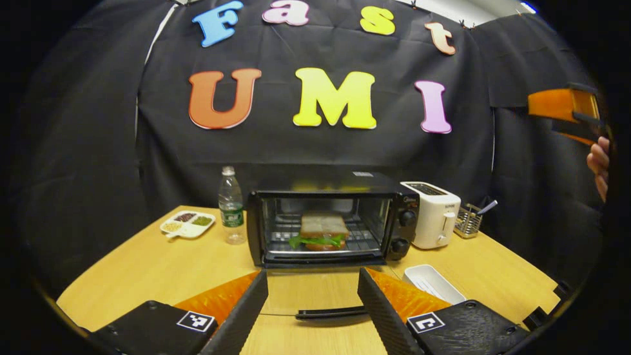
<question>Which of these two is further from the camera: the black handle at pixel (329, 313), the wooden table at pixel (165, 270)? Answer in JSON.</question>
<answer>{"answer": "wooden table"}</answer>
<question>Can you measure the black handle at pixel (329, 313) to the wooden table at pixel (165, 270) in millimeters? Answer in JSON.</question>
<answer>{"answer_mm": 346}</answer>
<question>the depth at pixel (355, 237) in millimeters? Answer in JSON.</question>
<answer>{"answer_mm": 440}</answer>
